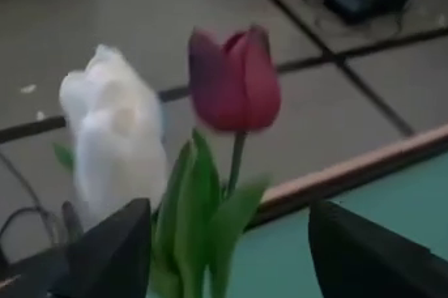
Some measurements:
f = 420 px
<question>Relative to the claw's center line in the wrist camera, how far up or down is the white tulip at (112, 132), in cm?</question>
<answer>up by 1.5 cm</answer>
<question>How much should the hand move up or down, in its own frame, to line up with the dark red tulip at (234, 79), in cm?</question>
<answer>up by 2.4 cm</answer>
<question>Along the direction of approach, how far does the dark red tulip at (234, 79) lie ahead of the tips, in cm?</question>
<answer>about 7.0 cm</answer>
